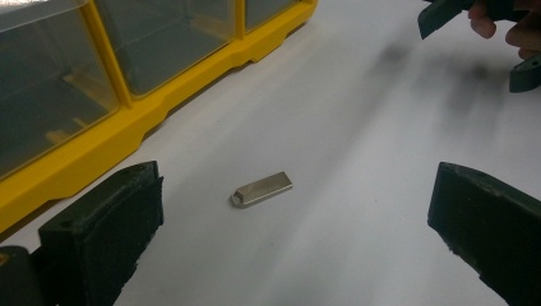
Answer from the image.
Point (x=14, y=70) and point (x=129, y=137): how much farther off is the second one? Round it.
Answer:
6 centimeters behind.
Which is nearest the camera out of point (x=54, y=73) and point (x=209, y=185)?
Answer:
Point (x=54, y=73) sits closer.
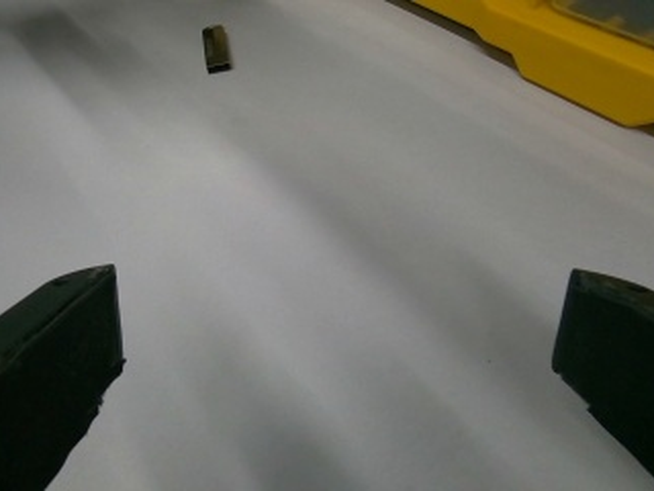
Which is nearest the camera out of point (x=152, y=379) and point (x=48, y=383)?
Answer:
Point (x=48, y=383) sits closer.
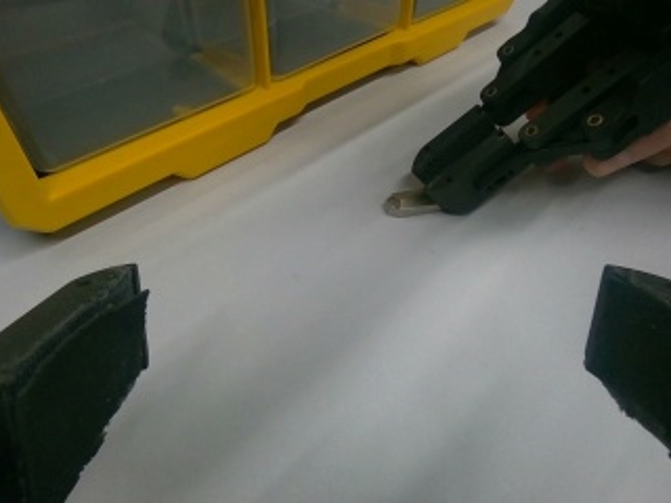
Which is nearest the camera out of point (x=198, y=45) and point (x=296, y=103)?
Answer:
Point (x=198, y=45) sits closer.
